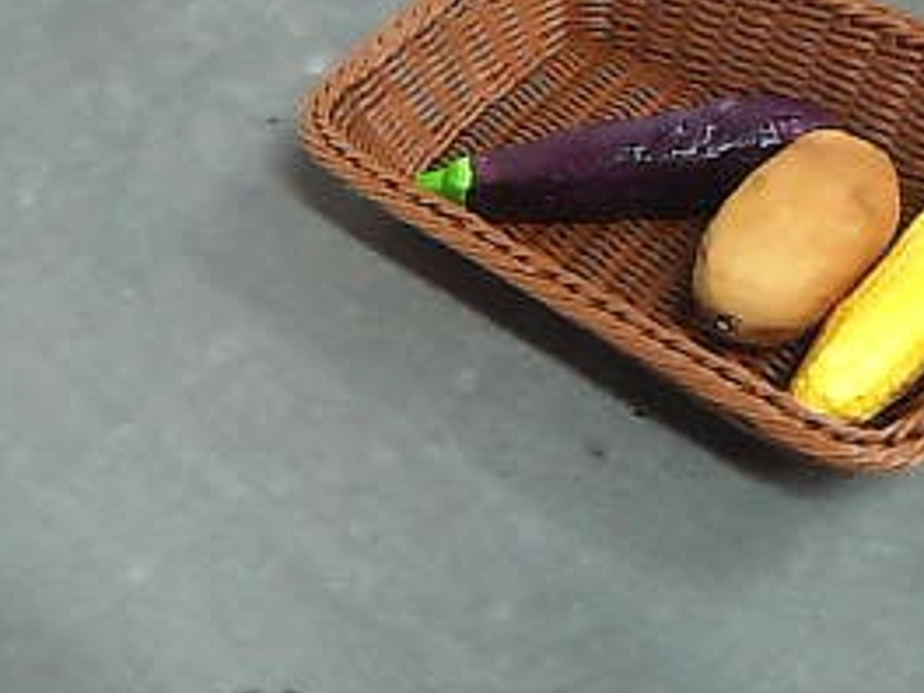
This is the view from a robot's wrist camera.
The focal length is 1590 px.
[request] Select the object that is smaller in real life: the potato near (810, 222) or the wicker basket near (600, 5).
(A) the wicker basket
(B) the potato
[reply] (B)
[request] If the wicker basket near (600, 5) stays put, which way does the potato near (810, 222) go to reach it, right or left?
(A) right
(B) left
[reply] (B)
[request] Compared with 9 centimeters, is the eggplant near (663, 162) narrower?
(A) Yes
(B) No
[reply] (A)
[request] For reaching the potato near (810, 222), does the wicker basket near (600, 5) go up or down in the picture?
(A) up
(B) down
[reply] (B)
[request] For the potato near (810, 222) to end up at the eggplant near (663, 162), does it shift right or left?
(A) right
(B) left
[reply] (B)
